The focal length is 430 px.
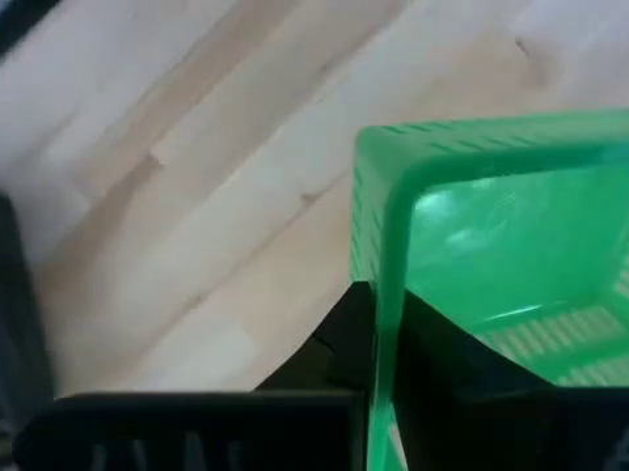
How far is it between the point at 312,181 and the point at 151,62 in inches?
4.86

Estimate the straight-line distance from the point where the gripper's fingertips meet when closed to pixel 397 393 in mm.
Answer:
24

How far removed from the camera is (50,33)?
27.5cm

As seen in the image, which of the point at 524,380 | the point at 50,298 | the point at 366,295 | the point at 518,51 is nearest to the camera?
the point at 524,380

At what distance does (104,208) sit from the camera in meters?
0.279

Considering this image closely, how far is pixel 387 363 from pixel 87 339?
0.256m

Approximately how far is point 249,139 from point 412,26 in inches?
4.78

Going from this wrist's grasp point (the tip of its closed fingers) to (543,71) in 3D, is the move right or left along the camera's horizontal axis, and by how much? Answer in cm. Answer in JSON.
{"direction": "right", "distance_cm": 12.2}

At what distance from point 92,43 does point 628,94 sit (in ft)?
1.094

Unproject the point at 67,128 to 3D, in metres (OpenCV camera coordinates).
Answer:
(-0.153, -0.067, 0.278)

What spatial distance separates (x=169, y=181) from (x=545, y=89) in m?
0.240

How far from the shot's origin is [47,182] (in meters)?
0.281

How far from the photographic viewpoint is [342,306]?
0.090 m

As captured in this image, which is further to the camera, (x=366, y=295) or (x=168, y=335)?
(x=168, y=335)

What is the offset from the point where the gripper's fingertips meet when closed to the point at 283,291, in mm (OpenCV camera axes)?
(-38, 16, 163)

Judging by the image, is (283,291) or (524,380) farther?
(283,291)

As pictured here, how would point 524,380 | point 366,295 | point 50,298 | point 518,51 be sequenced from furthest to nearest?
point 50,298 > point 518,51 > point 366,295 > point 524,380

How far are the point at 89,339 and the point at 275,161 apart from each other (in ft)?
0.541

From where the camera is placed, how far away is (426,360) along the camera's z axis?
0.070m

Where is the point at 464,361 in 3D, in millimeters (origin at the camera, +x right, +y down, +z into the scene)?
(24, 20, 66)

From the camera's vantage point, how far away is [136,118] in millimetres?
274

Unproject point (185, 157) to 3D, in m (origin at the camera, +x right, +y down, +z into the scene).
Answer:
(-0.079, -0.048, 0.272)

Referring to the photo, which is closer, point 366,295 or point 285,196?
point 366,295

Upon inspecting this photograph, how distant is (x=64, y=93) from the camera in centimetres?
27.7

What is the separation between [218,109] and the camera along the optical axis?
269mm

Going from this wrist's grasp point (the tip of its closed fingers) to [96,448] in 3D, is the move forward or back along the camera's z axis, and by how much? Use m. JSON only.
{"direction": "back", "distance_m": 0.071}

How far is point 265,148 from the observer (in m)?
0.268
